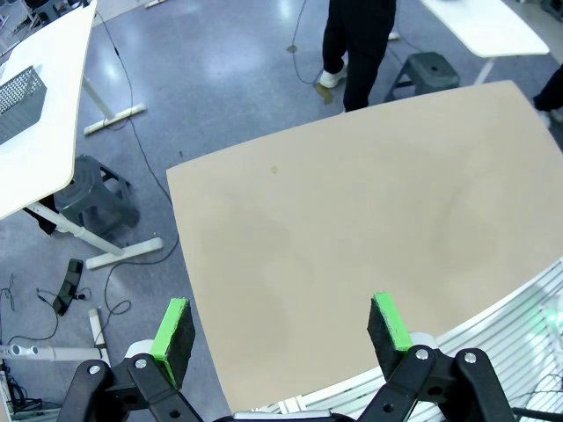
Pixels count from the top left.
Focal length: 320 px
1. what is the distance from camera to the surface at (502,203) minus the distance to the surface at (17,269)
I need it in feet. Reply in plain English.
Something like -3.0ft.
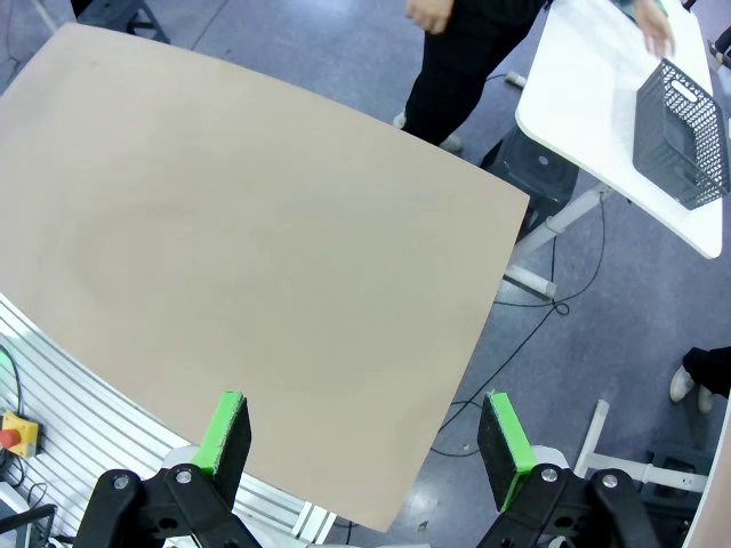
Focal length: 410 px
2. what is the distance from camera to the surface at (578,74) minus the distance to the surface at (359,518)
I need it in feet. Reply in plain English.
Something like 0.8ft.
